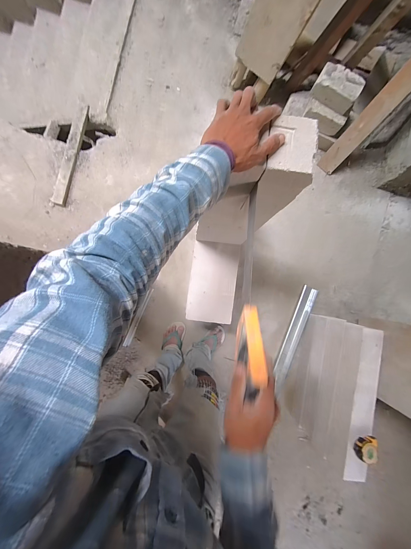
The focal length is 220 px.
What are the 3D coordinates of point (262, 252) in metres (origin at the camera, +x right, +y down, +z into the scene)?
(0.352, -0.138, 1.384)

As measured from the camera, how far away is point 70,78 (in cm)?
146.2

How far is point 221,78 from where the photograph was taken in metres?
1.328

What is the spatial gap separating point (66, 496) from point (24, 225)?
1475 millimetres

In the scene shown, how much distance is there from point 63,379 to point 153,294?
3.747 ft

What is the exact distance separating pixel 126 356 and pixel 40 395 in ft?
3.982

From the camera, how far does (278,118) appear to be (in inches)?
15.06

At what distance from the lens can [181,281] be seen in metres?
1.275

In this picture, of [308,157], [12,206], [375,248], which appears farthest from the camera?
[375,248]

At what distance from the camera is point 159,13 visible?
1.306 m

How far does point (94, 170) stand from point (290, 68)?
4.120 ft

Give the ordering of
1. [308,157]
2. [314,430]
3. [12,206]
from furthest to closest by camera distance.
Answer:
[12,206]
[314,430]
[308,157]

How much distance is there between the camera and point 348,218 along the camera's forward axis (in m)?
1.283

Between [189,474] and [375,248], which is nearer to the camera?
[189,474]

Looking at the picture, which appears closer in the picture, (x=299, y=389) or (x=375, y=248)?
(x=299, y=389)

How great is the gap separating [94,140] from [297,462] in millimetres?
2258

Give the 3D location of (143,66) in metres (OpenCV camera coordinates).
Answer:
(-0.357, -1.200, 1.294)

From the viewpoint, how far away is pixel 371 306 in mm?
1321

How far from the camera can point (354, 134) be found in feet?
3.769

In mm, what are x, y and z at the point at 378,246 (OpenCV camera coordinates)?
(1056, -169, 1370)

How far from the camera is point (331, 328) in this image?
108.2 cm

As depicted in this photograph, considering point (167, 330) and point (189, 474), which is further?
point (167, 330)

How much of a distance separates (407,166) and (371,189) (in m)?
0.210
